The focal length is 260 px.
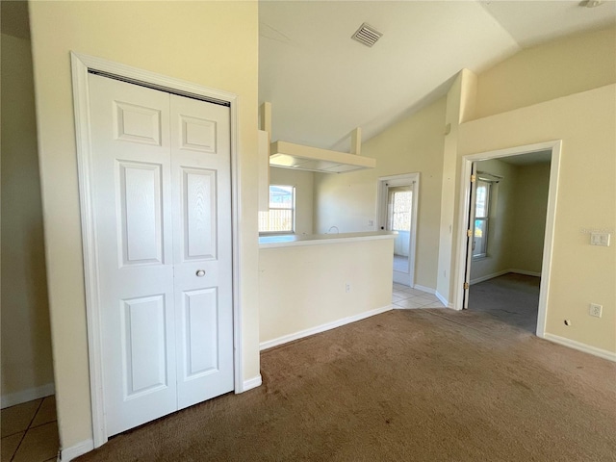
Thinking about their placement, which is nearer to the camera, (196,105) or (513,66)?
(196,105)

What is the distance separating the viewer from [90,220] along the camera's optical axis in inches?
52.6

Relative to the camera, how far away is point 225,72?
1.64m

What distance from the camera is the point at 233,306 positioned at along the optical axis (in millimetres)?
1801

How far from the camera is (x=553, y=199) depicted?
2.69m

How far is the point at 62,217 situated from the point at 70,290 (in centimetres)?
37

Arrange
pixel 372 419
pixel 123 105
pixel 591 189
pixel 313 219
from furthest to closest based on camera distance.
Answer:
pixel 313 219
pixel 591 189
pixel 372 419
pixel 123 105

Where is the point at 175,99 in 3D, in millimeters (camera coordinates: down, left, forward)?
(-775, 780, 1531)

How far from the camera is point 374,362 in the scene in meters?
2.31

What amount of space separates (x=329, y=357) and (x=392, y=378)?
56cm

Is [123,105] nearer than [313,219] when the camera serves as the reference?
Yes

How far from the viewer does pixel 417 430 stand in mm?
1587

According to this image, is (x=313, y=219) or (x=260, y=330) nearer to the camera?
(x=260, y=330)

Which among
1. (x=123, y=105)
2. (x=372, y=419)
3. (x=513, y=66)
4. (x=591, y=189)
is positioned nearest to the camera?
(x=123, y=105)

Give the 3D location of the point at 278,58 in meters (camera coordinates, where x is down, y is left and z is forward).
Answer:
(-1.84, 0.31, 2.76)

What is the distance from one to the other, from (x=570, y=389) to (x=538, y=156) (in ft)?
13.6

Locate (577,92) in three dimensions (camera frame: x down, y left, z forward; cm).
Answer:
(-144, -281, 271)

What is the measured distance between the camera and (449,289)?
3.67 metres

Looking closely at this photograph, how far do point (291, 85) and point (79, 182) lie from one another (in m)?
2.61

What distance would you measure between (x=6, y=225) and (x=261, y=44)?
2484mm

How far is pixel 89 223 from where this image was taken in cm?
133

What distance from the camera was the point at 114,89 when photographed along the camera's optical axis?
53.8 inches

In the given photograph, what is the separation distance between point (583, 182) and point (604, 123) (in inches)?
20.9
